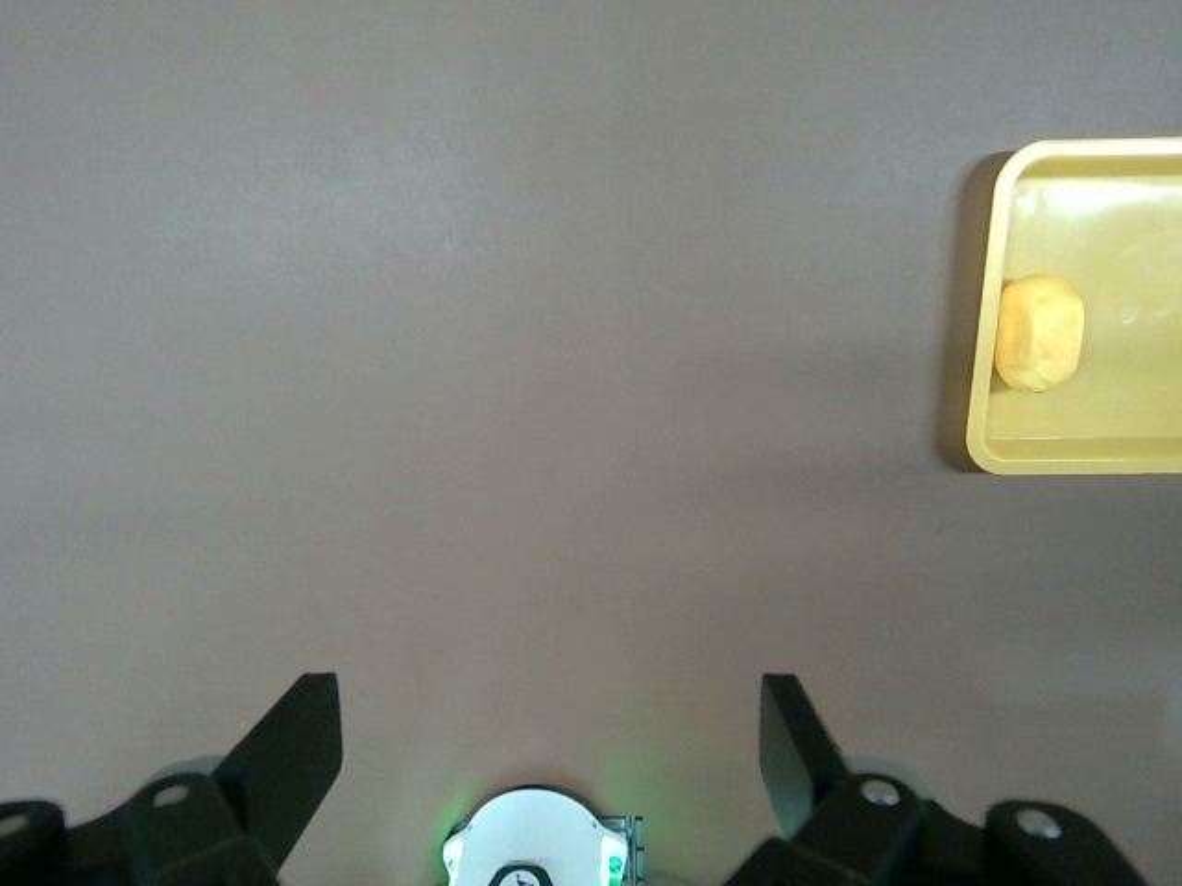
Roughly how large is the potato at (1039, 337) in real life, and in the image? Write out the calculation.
Real size: about 9.1 cm
Edge pixels: (1034, 390), (1045, 276)
Size in the image = sqrt((1045 - 1034)^2 + (390 - 276)^2) = 115 px
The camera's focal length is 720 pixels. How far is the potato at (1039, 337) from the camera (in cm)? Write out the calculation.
Distance = focal length * real size / size in the image = 720 * 9.1 / 115 = 57.0 cm
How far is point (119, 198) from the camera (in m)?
0.592
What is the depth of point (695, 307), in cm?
59.8
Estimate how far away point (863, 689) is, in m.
0.679
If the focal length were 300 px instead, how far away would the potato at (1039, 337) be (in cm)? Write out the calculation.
Distance = focal length * real size / size in the image = 300 * 9.1 / 115 = 23.7 cm
